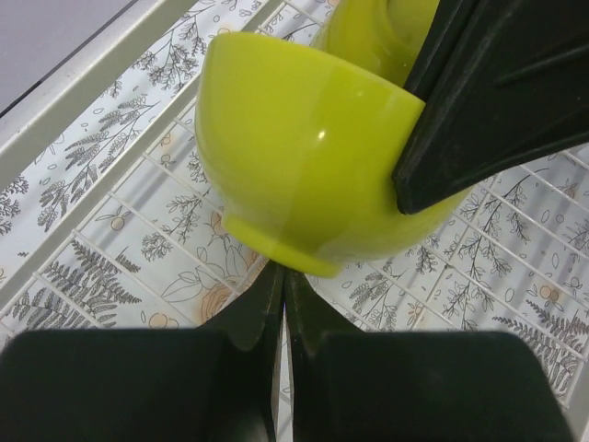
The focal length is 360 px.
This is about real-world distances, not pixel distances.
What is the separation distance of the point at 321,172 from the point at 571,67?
6.9 centimetres

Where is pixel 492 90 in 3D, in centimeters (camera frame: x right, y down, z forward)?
(5.0, -3.3, 8.7)

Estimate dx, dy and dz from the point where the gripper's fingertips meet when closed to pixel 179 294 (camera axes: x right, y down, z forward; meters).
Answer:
(-0.064, 0.024, 0.069)

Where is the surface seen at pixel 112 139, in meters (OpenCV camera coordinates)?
(-0.116, -0.056, 0.239)

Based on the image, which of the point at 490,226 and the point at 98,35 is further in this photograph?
the point at 98,35

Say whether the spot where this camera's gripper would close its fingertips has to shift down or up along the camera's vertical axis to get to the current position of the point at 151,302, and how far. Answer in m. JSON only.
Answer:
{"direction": "down", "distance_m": 0.029}

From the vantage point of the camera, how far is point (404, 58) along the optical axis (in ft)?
0.527

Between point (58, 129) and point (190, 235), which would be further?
point (190, 235)

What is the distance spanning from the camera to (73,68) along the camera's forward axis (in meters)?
0.264

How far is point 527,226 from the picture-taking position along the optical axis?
0.253 meters

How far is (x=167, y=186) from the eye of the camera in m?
0.234

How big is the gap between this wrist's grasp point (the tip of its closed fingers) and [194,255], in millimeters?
95

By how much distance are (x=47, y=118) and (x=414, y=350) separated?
0.144m

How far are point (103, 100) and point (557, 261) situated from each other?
0.333m

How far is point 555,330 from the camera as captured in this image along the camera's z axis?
0.776 ft

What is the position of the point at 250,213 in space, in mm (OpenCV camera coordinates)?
(-12, -4, 115)

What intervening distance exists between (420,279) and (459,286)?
0.028 m

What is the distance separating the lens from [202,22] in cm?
26.8

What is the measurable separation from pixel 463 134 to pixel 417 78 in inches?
0.75

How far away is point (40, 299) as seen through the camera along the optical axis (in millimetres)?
210

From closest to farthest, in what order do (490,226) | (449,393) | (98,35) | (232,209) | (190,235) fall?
(449,393) → (232,209) → (190,235) → (490,226) → (98,35)

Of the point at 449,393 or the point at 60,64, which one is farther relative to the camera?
the point at 60,64

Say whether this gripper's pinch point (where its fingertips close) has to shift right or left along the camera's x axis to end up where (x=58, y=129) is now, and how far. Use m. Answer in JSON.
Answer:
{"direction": "left", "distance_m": 0.085}

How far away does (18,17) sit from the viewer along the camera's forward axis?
244 mm

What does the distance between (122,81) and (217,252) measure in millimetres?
139

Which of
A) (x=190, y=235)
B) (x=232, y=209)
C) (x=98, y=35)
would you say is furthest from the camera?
(x=98, y=35)

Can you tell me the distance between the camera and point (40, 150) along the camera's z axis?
134mm
